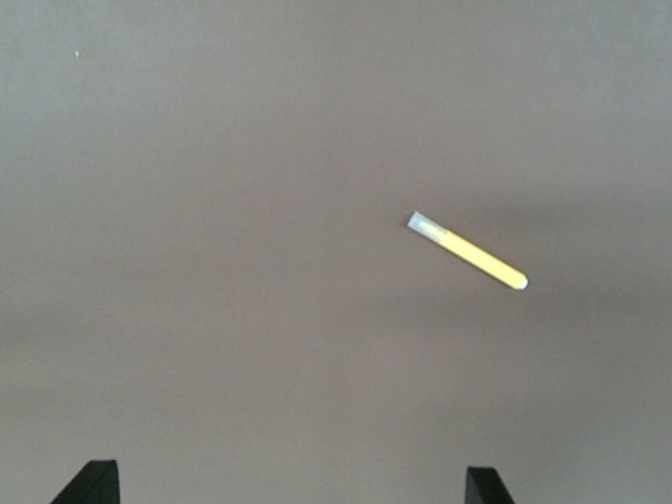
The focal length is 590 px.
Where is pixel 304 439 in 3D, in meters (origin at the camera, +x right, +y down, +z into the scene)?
(-0.034, 0.200, 0.622)

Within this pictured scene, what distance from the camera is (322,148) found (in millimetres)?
542

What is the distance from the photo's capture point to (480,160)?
21.70 inches

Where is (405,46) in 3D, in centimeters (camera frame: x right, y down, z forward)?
(6.2, -18.2, 52.2)

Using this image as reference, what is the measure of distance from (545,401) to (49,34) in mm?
597

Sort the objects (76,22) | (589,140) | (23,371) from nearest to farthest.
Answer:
(76,22)
(589,140)
(23,371)

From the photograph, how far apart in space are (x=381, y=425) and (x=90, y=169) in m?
0.387

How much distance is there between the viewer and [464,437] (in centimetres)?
63.0

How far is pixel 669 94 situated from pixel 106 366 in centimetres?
60.3

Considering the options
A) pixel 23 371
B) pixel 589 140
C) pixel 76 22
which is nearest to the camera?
pixel 76 22

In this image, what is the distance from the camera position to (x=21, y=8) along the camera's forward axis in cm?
49.9

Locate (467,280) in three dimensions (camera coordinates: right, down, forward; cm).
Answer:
(13.1, 2.8, 58.2)

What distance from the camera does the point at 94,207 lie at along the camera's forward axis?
1.795 ft

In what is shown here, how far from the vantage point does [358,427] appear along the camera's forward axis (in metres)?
0.621

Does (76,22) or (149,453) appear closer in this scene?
(76,22)

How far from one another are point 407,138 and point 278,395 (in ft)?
0.949

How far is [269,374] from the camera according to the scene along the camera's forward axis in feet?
1.969

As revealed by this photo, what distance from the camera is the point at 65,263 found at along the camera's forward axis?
56.0 cm

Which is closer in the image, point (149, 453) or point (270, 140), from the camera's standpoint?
point (270, 140)

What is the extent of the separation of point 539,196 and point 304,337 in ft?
0.878

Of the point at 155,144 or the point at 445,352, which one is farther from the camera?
the point at 445,352

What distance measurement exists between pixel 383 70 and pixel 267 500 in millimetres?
465

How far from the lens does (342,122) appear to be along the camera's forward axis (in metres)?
0.537
